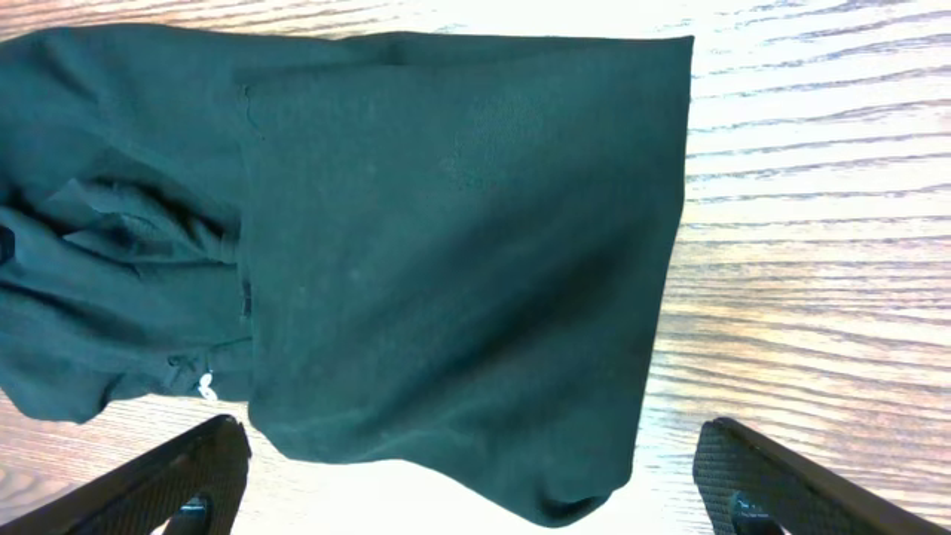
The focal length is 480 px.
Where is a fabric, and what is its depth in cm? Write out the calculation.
Position in the image: (351, 222)
Edges: (336, 462), (346, 39)
Apparent size = sqrt((346 - 336)^2 + (462 - 39)^2) = 423 px
True size ≈ 21.3 cm
Distance = focal length * true size / apparent size = 480 * 21.3 / 423 = 24.2 cm
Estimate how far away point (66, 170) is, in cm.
25.1
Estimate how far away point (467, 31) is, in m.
0.202
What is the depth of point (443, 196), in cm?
20.7
